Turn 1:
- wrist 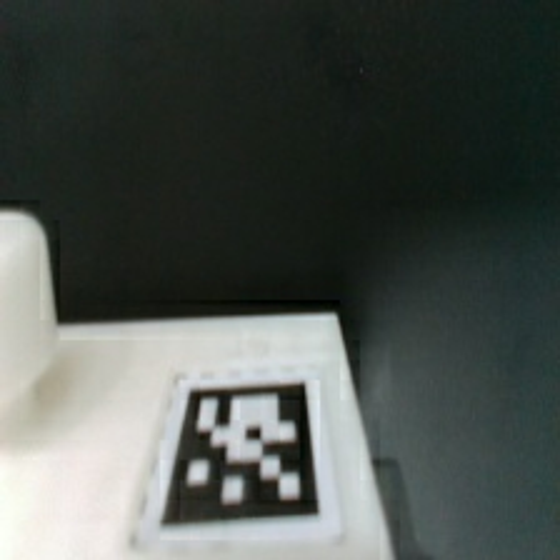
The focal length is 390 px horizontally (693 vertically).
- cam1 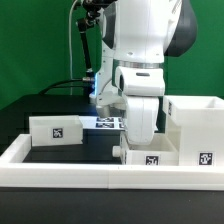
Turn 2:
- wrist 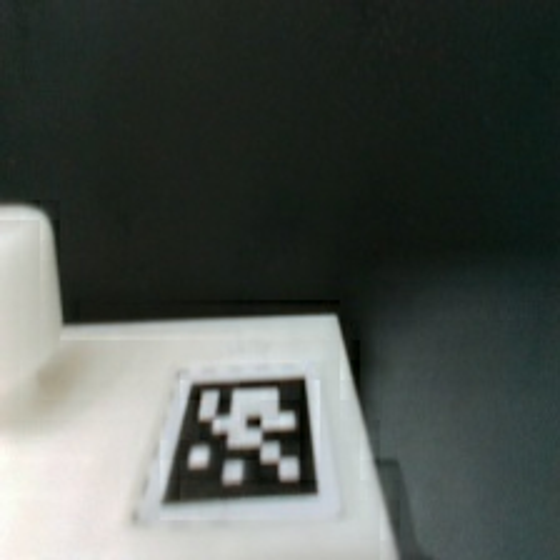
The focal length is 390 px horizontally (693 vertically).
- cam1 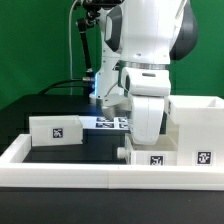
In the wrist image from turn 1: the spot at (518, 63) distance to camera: 8.3 centimeters
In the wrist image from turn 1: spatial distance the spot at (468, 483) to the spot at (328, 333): 4.4 centimeters
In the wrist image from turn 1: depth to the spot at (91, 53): 8.0 centimeters
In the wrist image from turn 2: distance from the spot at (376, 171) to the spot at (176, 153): 4.2 centimeters
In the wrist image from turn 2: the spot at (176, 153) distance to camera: 8.3 centimeters
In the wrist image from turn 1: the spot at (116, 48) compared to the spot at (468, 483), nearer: The spot at (116, 48)
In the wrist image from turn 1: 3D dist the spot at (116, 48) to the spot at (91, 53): 0.5 centimeters
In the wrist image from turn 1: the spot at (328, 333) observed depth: 8.9 centimeters
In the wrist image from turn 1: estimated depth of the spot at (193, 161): 8.4 centimeters
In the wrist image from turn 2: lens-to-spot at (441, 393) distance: 9.3 centimeters
